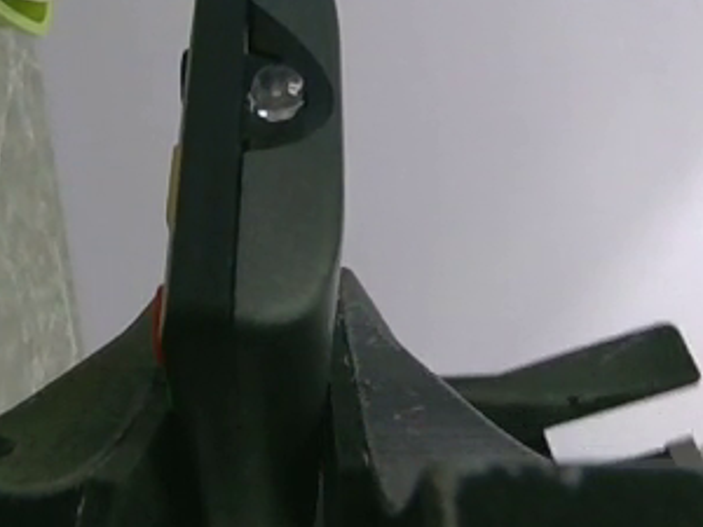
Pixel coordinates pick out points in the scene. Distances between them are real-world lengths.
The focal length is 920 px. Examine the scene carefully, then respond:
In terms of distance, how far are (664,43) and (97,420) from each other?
92.7 centimetres

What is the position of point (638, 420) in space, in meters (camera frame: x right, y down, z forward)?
(0.265, 0.143, 0.877)

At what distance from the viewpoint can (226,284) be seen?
70 millimetres

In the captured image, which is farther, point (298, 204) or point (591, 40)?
point (591, 40)

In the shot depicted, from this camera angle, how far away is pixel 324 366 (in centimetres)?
8.2

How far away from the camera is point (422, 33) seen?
35.81 inches

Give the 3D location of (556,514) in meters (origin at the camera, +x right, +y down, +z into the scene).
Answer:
(0.007, 0.009, 0.034)

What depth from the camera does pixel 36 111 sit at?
32.39 inches

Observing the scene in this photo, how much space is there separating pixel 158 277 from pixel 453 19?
1.273ft

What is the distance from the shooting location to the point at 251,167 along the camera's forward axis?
7.6cm

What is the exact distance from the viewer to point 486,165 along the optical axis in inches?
35.25

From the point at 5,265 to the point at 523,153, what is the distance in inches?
19.47

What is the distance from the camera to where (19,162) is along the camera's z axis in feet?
2.442

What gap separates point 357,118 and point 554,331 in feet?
0.908

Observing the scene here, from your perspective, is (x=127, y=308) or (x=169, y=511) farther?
(x=127, y=308)

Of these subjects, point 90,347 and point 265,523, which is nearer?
point 265,523

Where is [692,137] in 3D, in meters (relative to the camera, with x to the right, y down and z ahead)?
(0.335, -0.126, 0.908)

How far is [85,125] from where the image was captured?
889 mm

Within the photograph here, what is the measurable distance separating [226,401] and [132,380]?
0.025 meters

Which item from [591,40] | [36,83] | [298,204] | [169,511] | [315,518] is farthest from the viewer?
[591,40]

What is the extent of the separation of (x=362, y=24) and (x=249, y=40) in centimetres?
85.8

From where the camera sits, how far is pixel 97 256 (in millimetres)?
870

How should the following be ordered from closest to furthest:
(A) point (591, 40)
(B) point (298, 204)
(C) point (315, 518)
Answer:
(C) point (315, 518) → (B) point (298, 204) → (A) point (591, 40)
